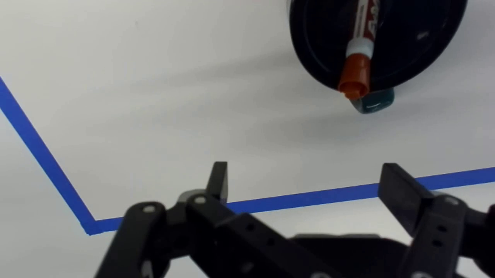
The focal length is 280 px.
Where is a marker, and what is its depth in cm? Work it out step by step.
Pixel: (354, 75)
Opposite edges: (347, 47), (373, 50)
Size in pixels = sqrt((373 - 347)^2 + (50 - 47)^2) = 26 px
True size ≈ 1.6 cm
Depth = focal length * true size / size in pixels = 280 * 1.6 / 26 = 17.2 cm
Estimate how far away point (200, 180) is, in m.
0.358
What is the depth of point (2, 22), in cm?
27.0
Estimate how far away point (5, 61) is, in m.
0.289
